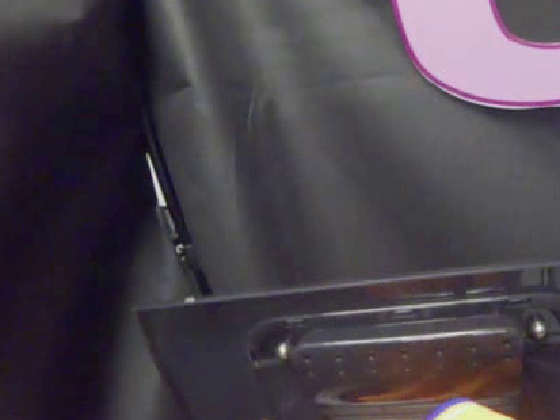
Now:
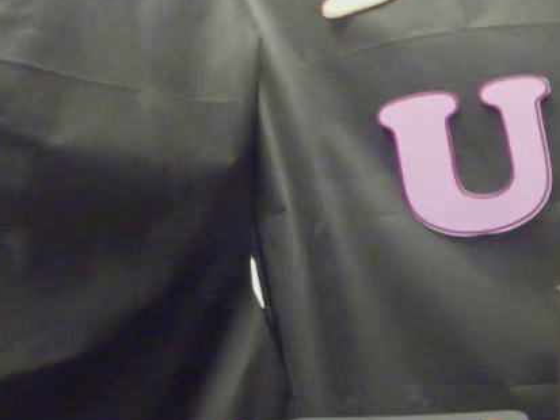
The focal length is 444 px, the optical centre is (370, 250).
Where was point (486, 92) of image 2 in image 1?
out of view
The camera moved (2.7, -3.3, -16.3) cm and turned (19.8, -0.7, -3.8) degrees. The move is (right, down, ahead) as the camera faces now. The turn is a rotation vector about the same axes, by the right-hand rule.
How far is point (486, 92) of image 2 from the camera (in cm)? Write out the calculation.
Match in image 1: out of view, so can't triangulate
Depth by eye ≈ 56.0 cm
